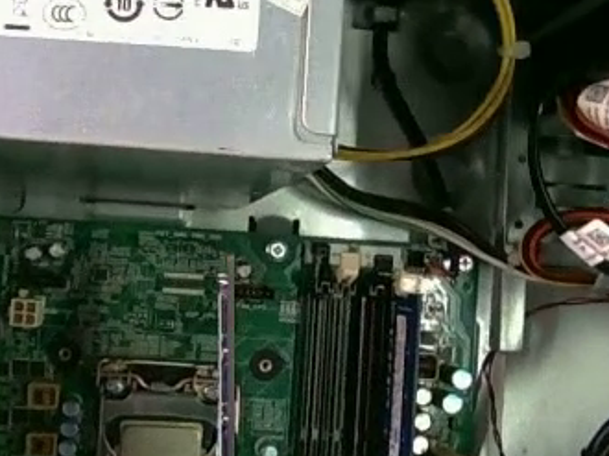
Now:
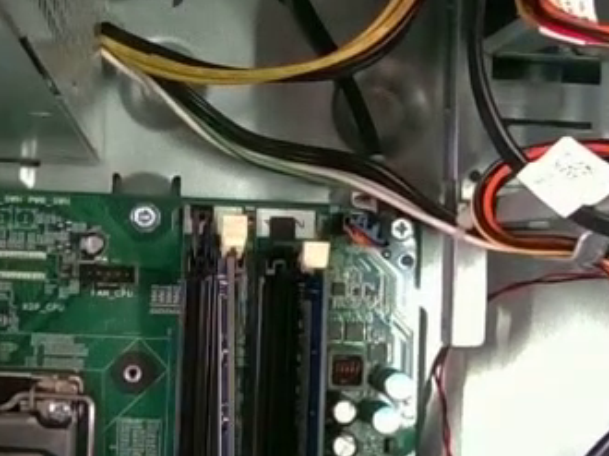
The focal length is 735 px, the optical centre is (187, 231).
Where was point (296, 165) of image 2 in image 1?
[390, 215]
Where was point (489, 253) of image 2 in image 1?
[528, 282]
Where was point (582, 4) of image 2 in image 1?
[606, 121]
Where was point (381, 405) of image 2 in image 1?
[448, 392]
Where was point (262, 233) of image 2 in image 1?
[365, 264]
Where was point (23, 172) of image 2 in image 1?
[181, 213]
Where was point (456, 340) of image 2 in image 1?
[501, 346]
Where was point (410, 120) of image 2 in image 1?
[471, 180]
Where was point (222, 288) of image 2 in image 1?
[336, 305]
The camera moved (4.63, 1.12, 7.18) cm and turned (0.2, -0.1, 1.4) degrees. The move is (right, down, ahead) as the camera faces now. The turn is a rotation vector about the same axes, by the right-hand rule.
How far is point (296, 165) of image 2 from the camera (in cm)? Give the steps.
Match in image 1: (390, 215)
Lens distortion: small
Corrected for the turn = (390, 215) rotated by (-0.2, 0.1, -1.4) degrees = (391, 213)
Disparity in x = 391 − 296 = 95 px
Pixels from centre = 391 − 187 = 204 px
Depth = (focal length × move right − pixels from centre × move ahead) / disparity = (735 × 4.63 − 204 × 7.18) / 95 = (3403.05 − 1464.72) / 95 = 1938.33 / 95 = 20.4 cm
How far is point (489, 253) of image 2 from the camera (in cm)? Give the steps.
Match in image 1: (528, 282)
Lens distortion: small
Corrected for the turn = (528, 282) rotated by (-0.2, 0.1, -1.4) degrees = (531, 276)
Disparity in x = 531 − 489 = 42 px
Pixels from centre = 531 − 187 = 344 px
Depth = (focal length × move right − pixels from centre × move ahead) / disparity = (735 × 4.63 − 344 × 7.18) / 42 = (3403.05 − 2469.92) / 42 = 933.13 / 42 = 22.2 cm
